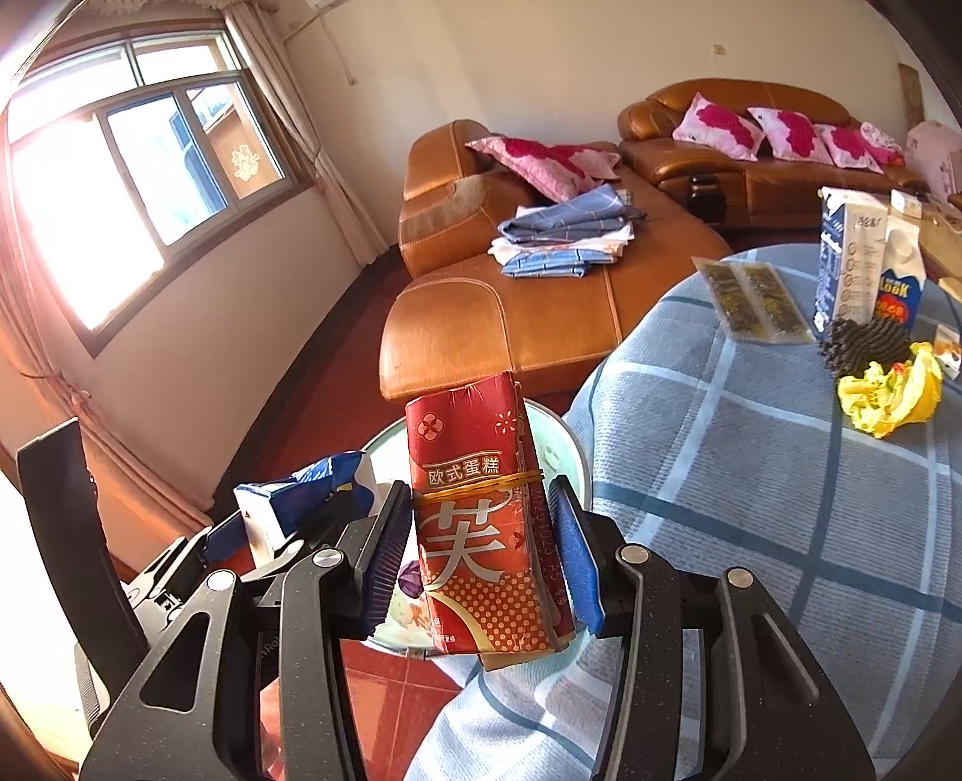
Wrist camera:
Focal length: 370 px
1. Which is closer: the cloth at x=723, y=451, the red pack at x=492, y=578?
red pack
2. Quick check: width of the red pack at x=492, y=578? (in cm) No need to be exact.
4
